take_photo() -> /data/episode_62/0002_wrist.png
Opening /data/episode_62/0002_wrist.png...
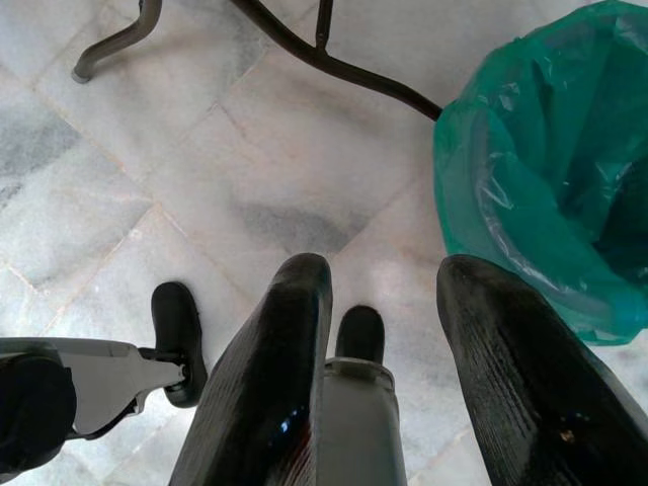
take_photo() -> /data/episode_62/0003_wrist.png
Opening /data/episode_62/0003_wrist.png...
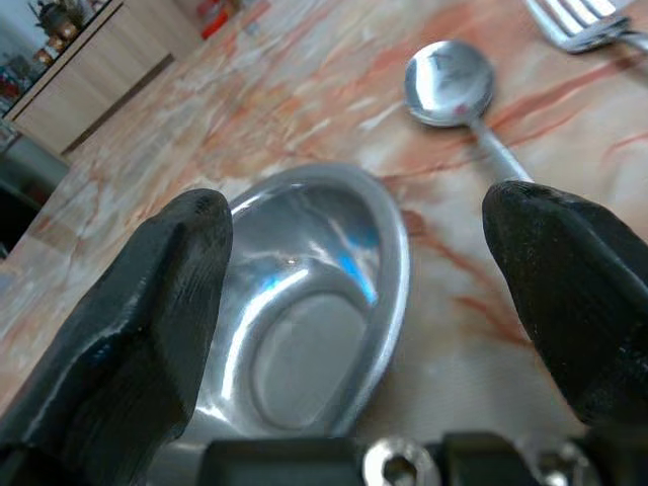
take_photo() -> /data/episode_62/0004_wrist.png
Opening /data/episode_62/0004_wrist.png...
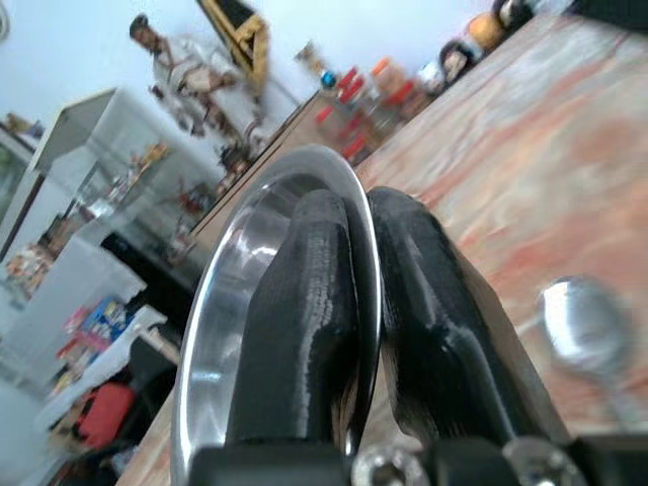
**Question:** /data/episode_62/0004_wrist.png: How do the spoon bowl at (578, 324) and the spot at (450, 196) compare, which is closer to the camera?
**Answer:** the spoon bowl at (578, 324)

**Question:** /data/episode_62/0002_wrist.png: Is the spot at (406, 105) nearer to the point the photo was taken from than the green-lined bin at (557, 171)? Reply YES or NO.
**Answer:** NO

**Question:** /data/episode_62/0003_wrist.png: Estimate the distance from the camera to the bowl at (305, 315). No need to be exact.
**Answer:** 162 mm.

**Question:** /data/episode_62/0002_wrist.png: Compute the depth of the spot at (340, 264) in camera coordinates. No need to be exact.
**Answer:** It's roughly 646 mm from the lens.

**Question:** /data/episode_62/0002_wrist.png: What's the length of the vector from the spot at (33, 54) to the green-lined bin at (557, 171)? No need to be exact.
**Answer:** About 861 mm apart.

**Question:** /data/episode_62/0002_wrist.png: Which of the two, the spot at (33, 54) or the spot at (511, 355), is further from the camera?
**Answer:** The spot at (33, 54), it's more distant.

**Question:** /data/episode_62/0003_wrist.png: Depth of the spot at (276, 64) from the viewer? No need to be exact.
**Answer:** The camera is 431 mm from the spot at (276, 64).

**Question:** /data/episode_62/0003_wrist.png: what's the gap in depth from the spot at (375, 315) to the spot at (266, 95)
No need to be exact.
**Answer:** 280 mm.

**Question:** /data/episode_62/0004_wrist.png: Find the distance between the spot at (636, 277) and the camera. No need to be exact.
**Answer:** Maybe 218 mm.

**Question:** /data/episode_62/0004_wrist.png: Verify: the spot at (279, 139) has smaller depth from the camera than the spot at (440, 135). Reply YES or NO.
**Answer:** NO

